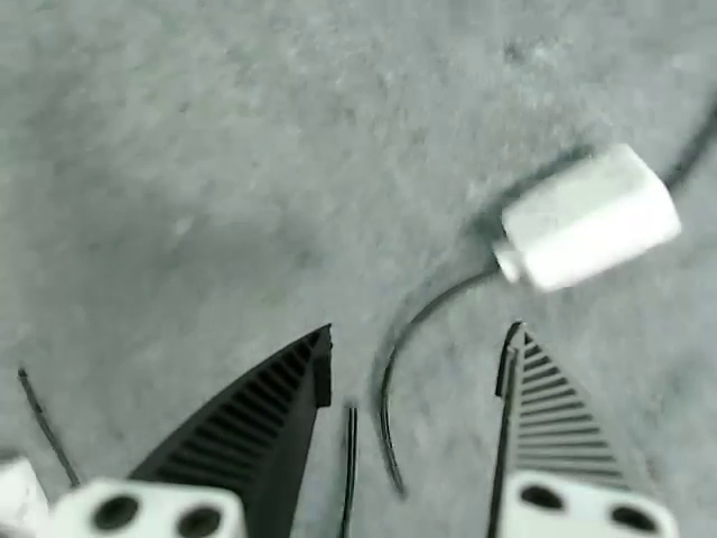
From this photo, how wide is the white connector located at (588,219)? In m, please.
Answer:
0.038 meters
